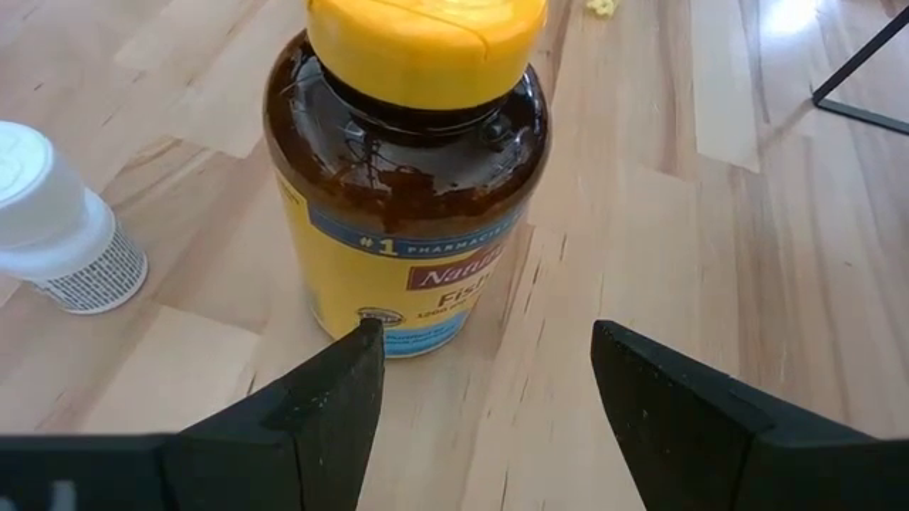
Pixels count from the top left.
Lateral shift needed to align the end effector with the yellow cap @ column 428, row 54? Left by 15mm
